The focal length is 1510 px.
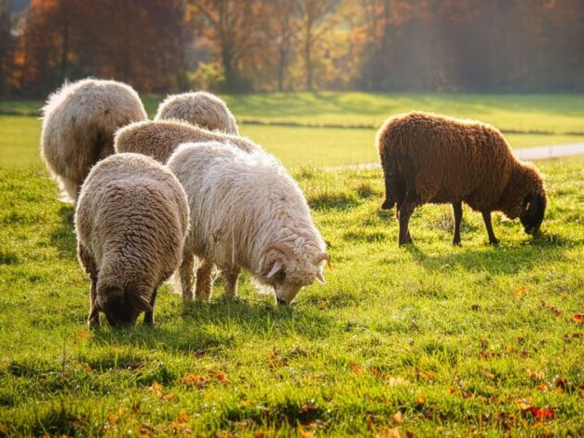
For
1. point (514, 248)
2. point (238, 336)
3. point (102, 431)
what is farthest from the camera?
point (514, 248)

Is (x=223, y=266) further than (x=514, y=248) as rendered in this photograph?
No

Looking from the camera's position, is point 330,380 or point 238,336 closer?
point 330,380

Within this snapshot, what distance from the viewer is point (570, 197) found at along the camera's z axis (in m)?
27.1

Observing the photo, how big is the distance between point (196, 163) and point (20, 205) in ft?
35.8

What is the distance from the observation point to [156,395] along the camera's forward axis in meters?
11.1

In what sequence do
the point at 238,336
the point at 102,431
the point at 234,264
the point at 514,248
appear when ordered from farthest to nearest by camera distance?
the point at 514,248, the point at 234,264, the point at 238,336, the point at 102,431

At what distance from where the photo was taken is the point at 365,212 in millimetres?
25961

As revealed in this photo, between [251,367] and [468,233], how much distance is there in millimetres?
12163

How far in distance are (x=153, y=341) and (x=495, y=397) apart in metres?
3.79

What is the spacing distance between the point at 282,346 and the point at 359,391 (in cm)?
234

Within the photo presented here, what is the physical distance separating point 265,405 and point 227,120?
16199mm

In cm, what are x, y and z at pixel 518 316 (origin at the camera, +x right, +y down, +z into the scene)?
(222, 95, 1475)

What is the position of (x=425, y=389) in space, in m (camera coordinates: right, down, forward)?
(0.98, 1.25, 11.06)

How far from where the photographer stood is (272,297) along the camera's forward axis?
17705 millimetres

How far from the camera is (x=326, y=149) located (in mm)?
58618

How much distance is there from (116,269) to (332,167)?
78.4 feet

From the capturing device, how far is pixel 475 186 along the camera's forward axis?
2267 centimetres

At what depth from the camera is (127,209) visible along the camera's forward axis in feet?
50.1

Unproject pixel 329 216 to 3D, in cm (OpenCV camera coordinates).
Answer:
(64, -4, 2595)

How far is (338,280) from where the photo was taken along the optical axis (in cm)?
1815

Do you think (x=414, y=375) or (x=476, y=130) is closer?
(x=414, y=375)

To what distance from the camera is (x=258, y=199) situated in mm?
16487
